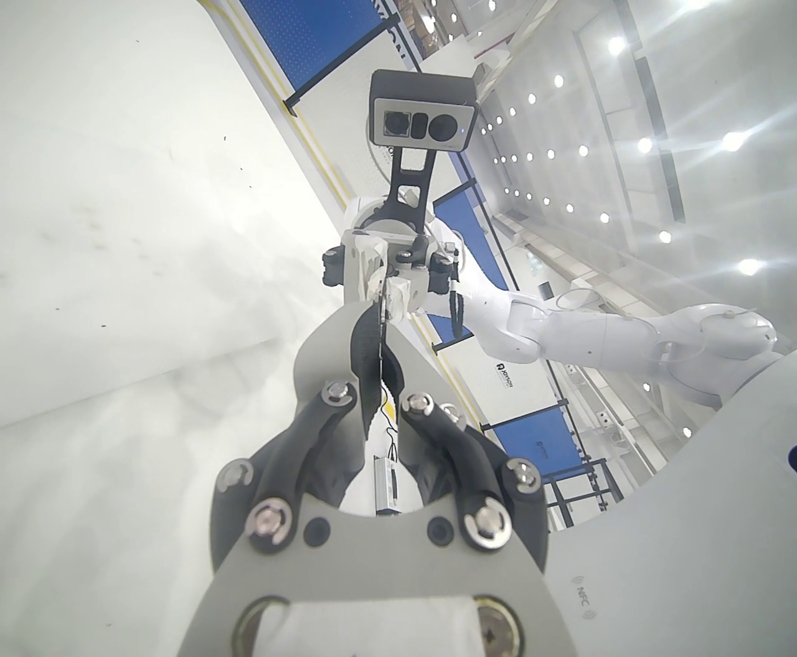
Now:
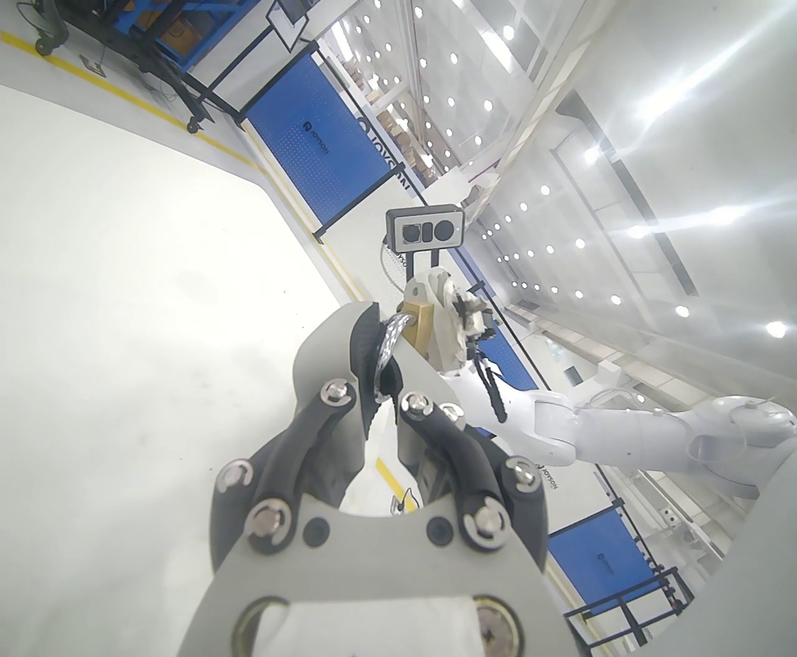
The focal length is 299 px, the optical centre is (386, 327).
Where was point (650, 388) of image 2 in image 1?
[614, 308]
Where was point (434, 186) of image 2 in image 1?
[434, 58]
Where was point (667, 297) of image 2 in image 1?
[655, 220]
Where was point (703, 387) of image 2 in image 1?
[663, 313]
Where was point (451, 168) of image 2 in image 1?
[455, 37]
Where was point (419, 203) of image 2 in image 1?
[415, 75]
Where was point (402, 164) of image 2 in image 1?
[396, 17]
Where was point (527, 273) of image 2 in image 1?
[522, 179]
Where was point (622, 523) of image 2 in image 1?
[563, 419]
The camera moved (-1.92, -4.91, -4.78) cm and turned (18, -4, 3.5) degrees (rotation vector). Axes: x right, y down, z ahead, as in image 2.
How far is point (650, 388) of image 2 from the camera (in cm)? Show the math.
Match in image 1: (614, 308)
Lens distortion: too large to triangulate
Depth ≈ 501.2 cm
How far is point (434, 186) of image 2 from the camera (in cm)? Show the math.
Match in image 1: (434, 58)
Lens distortion: too large to triangulate
Depth ≈ 658.5 cm
